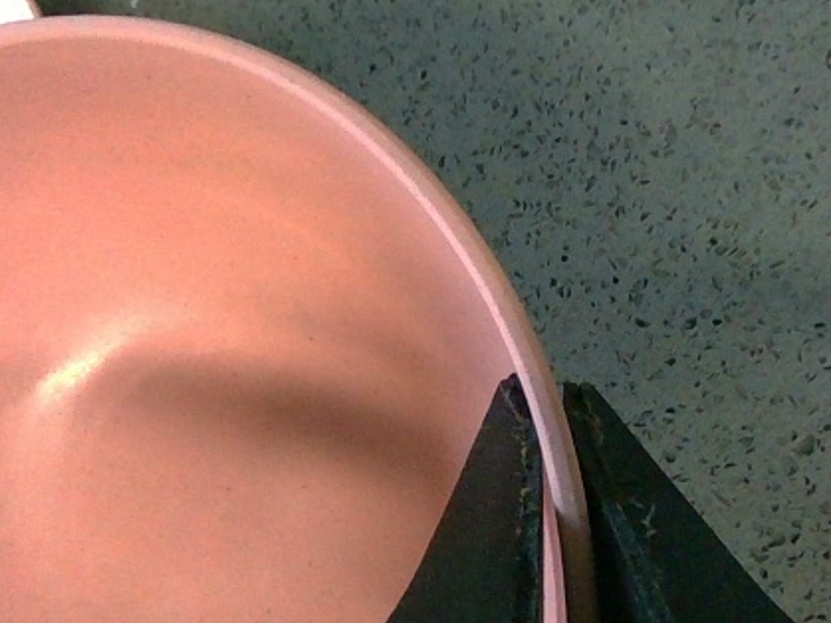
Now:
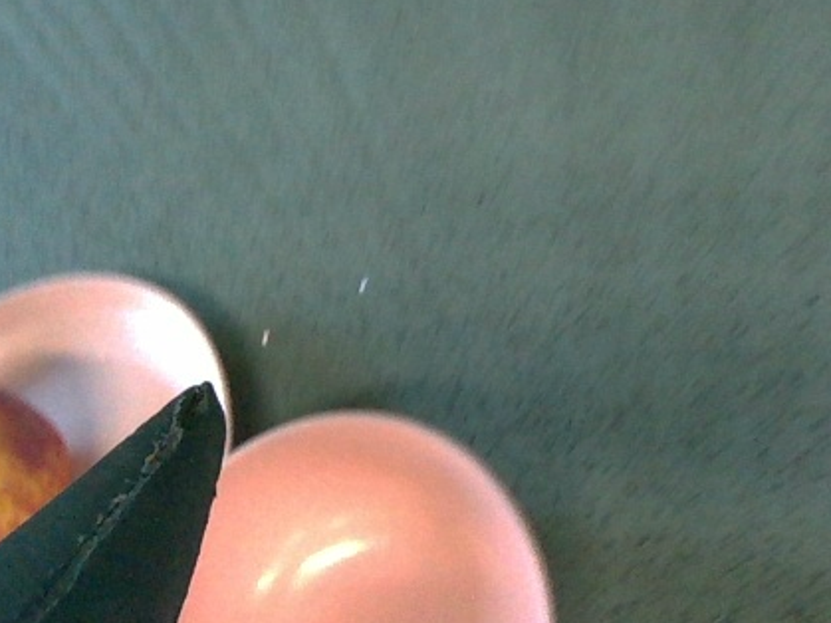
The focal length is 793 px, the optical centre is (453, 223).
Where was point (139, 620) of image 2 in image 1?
on the gripper
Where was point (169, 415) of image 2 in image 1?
on the gripper
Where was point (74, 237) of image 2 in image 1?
out of view
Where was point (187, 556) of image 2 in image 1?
on the gripper
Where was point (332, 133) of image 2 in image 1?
out of view
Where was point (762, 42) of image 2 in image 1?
out of view
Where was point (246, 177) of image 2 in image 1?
out of view
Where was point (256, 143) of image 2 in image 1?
out of view
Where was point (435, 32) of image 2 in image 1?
out of view
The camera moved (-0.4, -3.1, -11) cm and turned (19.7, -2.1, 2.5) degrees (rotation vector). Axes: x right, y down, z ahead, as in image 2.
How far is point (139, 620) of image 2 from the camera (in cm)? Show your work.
Same point in image 1: it moves with the camera, so can't triangulate
Depth: about 7.9 cm
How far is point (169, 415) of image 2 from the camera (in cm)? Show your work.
Same point in image 1: it moves with the camera, so can't triangulate
Depth: about 8.9 cm
